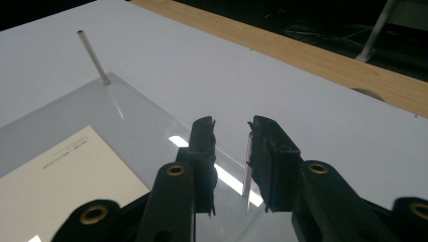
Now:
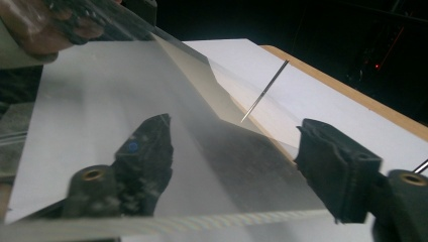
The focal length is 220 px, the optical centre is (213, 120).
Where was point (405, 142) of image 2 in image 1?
[288, 84]
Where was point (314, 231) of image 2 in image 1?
out of view
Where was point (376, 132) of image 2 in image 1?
[255, 82]
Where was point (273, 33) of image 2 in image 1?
out of view
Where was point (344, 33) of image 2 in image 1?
out of view
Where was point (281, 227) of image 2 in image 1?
out of view
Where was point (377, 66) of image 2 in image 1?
out of view
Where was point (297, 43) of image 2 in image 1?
out of view
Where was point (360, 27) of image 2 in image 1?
out of view
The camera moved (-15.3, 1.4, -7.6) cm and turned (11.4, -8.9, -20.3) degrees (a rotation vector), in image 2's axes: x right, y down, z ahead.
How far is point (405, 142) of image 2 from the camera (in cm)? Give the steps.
Same point in image 1: (288, 84)
Lens distortion: small
Without the rotation = (288, 84) rotated by (-11.4, 8.9, 20.3) degrees = (329, 163)
Parallax in x = 329 - 405 = -76 px
Pixels from centre = 329 - 213 = 116 px
Depth = (focal length * move right - pixels from centre * move ahead) / parallax = (220 * (-15.3) - 116 * (-7.6)) / (-76) = (-3366 - (-881.6)) / (-76) = -2484.4 / (-76) = 32.7 cm
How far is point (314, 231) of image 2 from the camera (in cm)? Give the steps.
Same point in image 1: out of view, so can't triangulate
Depth: about 19.3 cm
